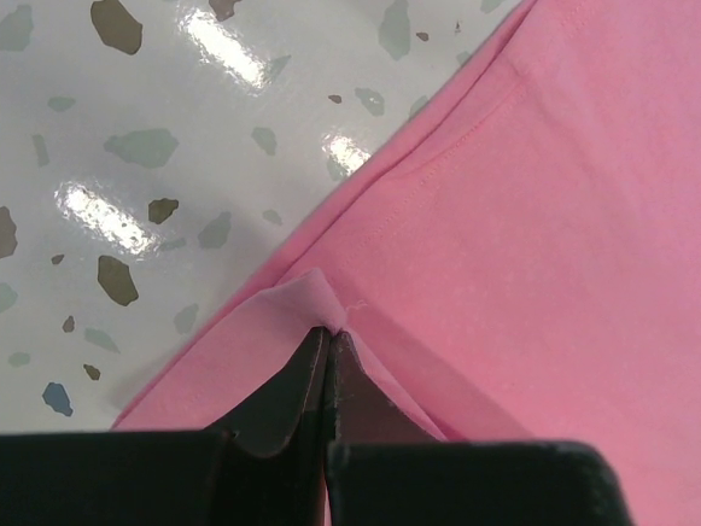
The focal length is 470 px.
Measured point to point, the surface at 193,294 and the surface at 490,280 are 12.9 cm apart.
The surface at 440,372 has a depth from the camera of 22.0 cm.
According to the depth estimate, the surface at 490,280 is 21.3 cm from the camera.
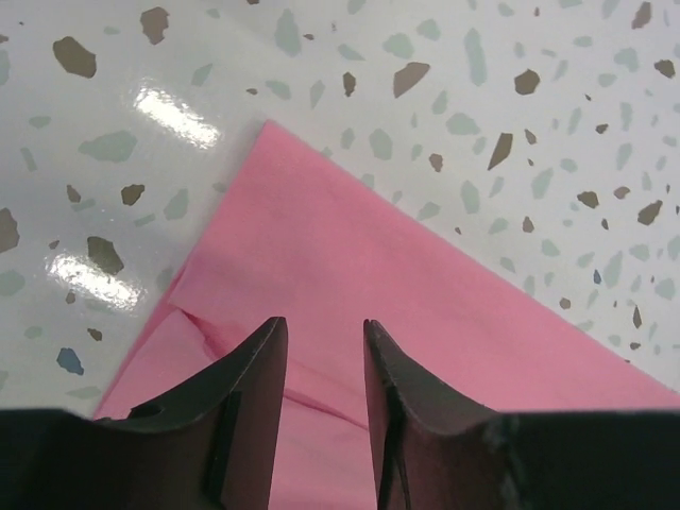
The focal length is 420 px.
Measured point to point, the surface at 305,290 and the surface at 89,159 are 12.4 cm apart.
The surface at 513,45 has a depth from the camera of 24.9 cm.
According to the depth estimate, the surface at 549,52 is 25.7 cm from the camera.
